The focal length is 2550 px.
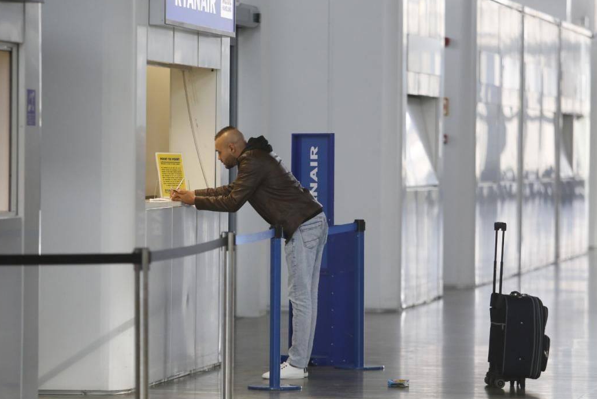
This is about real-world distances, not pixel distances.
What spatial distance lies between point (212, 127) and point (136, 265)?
286 inches

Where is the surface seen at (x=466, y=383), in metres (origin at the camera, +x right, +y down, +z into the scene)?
(1.14, 1.25, 17.35)

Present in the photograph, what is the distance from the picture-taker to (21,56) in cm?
1355

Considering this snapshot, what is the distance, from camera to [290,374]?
1719 centimetres

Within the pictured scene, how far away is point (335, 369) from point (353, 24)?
8.10 meters

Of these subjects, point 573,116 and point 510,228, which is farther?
point 573,116

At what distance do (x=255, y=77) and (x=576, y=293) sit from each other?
21.9 feet

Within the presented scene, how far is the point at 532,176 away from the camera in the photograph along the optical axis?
3731 cm

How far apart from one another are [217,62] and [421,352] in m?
3.35

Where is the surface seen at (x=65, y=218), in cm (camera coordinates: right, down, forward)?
(-146, 12, 1590)

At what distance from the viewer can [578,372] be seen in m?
18.3

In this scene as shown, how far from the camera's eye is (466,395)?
16.3 meters

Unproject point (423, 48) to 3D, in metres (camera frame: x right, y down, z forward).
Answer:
(1.34, -1.62, 27.27)

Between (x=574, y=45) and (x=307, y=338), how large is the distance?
26.7 meters

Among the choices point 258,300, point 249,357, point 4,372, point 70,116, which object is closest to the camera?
point 4,372

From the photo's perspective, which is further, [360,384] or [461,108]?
[461,108]

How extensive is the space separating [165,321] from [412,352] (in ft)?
12.9

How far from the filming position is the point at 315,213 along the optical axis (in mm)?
16813

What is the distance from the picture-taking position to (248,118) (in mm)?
25014

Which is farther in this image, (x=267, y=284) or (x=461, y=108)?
(x=461, y=108)

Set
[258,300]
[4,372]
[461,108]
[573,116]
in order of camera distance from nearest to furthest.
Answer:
[4,372], [258,300], [461,108], [573,116]

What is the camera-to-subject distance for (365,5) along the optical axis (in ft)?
84.6

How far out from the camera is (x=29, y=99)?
13.7m
